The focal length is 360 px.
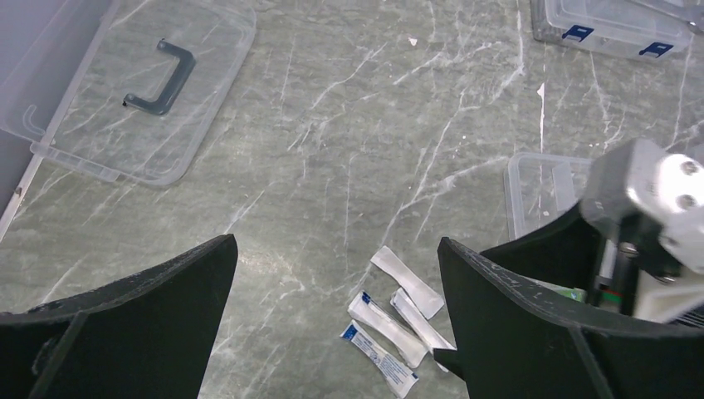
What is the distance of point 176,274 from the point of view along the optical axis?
3.90 inches

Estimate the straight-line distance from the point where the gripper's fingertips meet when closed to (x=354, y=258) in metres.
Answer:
0.210

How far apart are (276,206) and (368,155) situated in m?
0.112

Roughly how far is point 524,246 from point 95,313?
267mm

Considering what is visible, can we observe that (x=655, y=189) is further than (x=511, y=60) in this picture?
No

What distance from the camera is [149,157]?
34.5cm

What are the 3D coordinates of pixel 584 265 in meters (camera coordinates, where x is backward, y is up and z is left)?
(-0.246, -0.044, -0.162)

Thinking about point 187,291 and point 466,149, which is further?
point 466,149

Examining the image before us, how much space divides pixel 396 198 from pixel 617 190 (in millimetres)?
245

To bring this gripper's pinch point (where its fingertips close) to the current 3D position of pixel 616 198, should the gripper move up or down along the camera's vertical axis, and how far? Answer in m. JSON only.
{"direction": "up", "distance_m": 0.019}

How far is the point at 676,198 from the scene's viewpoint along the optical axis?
135 millimetres

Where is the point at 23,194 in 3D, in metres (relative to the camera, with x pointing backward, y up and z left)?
(-0.317, 0.007, 0.293)

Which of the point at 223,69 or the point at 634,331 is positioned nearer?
the point at 634,331

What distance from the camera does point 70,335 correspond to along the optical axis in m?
0.062

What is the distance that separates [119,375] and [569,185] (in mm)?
470

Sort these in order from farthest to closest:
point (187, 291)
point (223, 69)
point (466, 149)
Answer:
point (466, 149) > point (223, 69) > point (187, 291)

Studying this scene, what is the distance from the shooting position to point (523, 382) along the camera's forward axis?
0.253 ft

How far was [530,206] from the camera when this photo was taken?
0.407 meters

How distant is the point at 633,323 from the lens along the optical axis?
0.215ft

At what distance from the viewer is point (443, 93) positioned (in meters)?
0.427

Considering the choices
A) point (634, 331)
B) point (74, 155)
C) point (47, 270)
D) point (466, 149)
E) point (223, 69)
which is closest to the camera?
point (634, 331)

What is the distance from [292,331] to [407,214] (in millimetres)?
162

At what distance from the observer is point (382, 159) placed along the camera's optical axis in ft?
1.278

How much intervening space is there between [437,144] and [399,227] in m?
0.109

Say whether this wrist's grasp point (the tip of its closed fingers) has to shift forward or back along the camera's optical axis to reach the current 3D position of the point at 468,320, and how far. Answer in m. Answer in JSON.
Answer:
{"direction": "back", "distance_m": 0.037}

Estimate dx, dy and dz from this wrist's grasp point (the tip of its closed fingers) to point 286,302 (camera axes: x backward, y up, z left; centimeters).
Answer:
(-18.3, -7.6, 5.4)

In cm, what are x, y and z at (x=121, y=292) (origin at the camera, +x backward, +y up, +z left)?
(-8.5, -2.2, 5.5)
